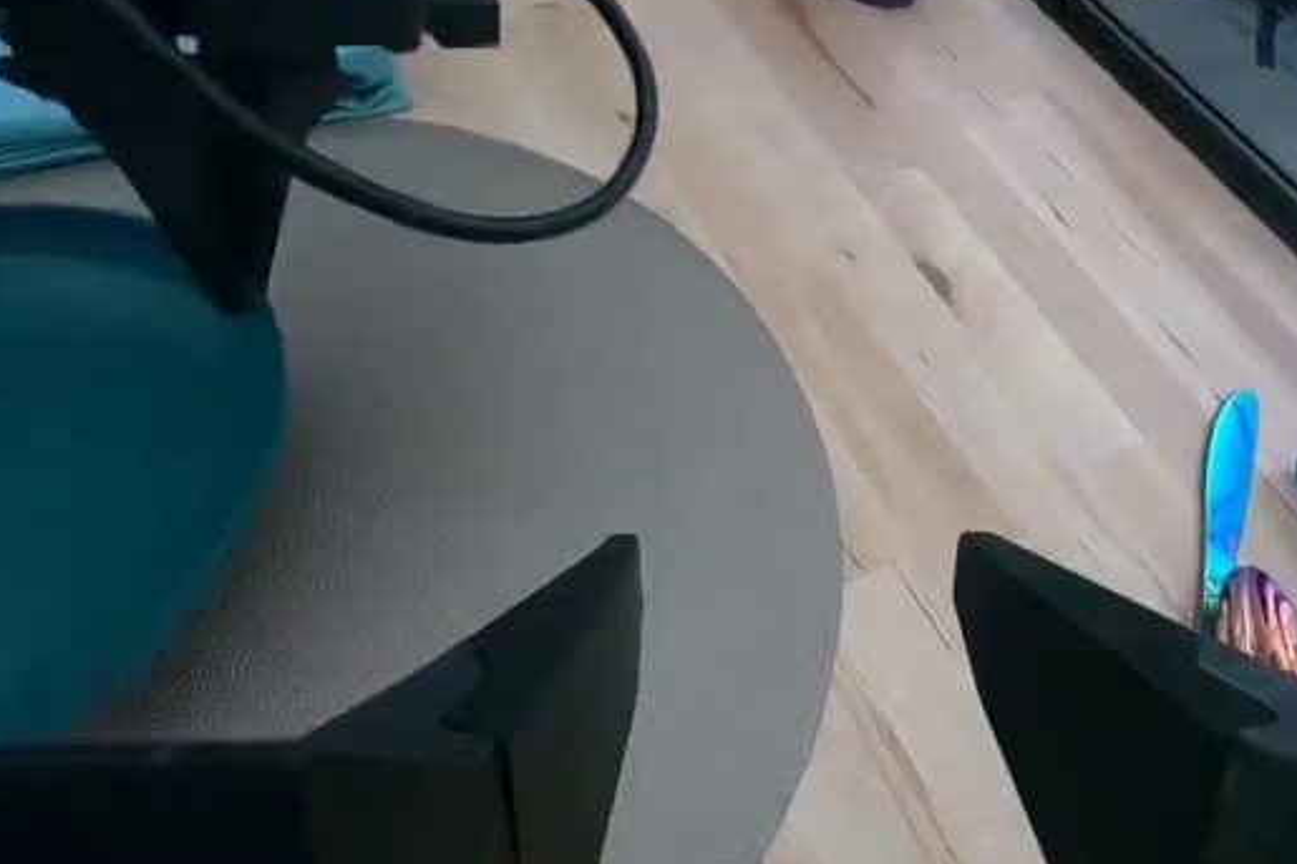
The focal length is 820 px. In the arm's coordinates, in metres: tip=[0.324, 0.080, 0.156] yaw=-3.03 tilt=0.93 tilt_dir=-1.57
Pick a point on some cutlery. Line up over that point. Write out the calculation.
Cutlery: pixel (1232, 510)
Spot straight below the gripper: (671, 775)
Offset right in the picture ≈ 0.238 m
Offset up in the picture ≈ 0.112 m
Picture right, in the arm's axes = (cos(yaw), sin(yaw)) = (cos(-3.03), sin(-3.03)) = (-0.994, -0.111)
Picture up, in the arm's axes = (-sin(yaw), cos(yaw)) = (0.111, -0.994)
Move = offset right × picture right + offset up × picture up = 0.238 × (-0.994, -0.111) + 0.112 × (0.111, -0.994) = (-0.224, -0.138) m
Goal = tip + move = (0.324, 0.080) + (-0.224, -0.138) = (0.100, -0.058) m
Length of the move = √((-0.224)² + (-0.138)²) = 0.263 m
Lined up already (within 0.02 m)? 0.263 ≥ 0.02, so no
